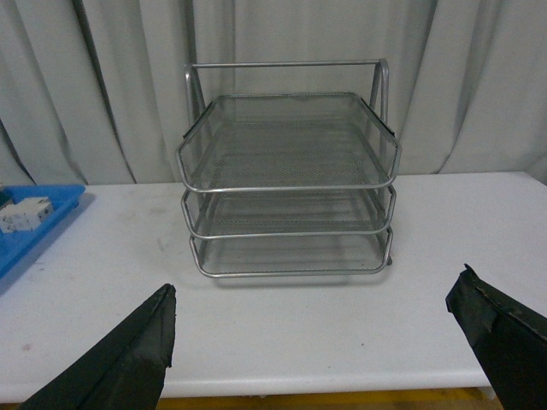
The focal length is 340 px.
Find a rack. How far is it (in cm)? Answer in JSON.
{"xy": [320, 204], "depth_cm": 64.3}
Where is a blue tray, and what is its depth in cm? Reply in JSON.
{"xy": [29, 239], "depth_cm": 53.1}
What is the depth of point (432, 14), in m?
0.579
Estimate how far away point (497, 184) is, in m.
0.695
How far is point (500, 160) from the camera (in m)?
0.703
